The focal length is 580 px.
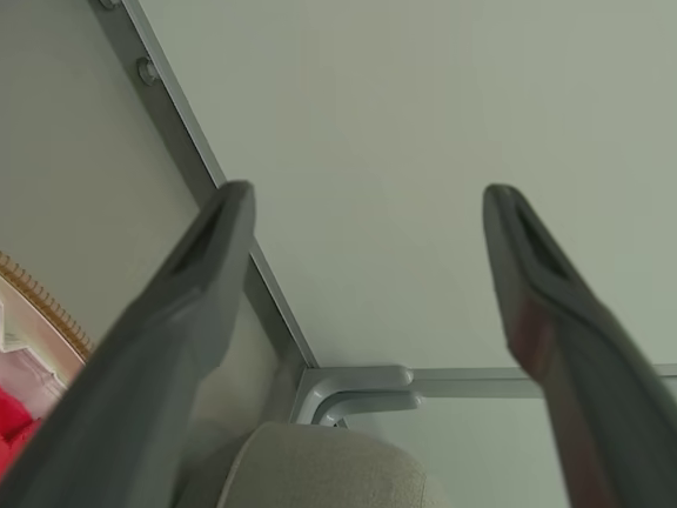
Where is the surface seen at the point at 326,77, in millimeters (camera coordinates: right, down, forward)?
(-12, -199, 625)

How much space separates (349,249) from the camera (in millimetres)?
804

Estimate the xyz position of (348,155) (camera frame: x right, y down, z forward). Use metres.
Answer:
(0.014, -0.121, 0.693)

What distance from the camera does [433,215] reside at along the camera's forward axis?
729 millimetres

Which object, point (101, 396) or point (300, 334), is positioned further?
point (300, 334)

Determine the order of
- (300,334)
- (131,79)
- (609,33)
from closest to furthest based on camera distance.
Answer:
(609,33), (131,79), (300,334)

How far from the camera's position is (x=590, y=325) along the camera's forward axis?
7.5 cm

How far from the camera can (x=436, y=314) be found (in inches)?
33.61

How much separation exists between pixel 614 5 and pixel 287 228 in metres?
0.486

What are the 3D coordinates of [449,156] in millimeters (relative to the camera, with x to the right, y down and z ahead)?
(132, -114, 663)

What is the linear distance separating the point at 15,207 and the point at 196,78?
242 millimetres

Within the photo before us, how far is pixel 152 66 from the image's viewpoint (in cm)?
73.3

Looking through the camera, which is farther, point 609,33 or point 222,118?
point 222,118

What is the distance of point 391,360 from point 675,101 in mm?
571

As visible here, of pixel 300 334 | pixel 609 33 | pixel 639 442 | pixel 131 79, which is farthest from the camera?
pixel 300 334

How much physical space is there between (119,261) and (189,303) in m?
0.652

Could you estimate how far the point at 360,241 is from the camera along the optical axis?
0.787m

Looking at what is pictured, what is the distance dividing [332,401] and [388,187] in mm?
468

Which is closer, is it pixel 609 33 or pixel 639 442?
pixel 639 442

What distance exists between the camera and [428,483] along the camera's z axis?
673mm

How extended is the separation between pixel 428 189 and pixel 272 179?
203mm

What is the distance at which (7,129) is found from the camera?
555 millimetres

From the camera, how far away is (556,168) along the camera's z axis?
64.0cm
